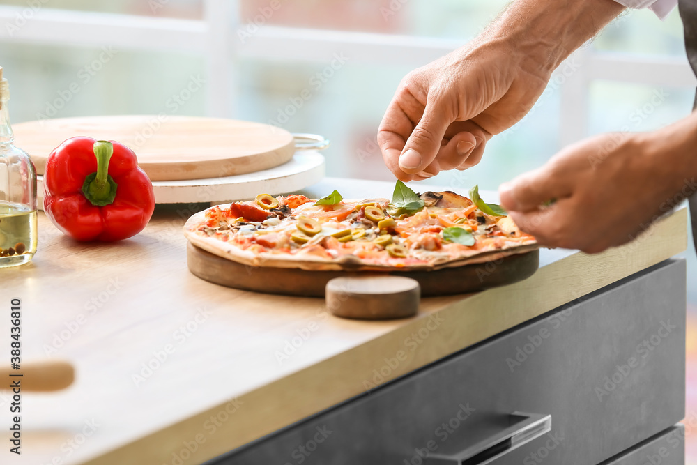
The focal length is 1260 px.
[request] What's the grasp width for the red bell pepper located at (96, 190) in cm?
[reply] 9.9 centimeters
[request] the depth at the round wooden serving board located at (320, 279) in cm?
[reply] 101.5 centimeters
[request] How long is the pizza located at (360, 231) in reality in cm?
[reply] 30.0 centimeters
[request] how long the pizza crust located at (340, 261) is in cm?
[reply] 28.5 centimeters
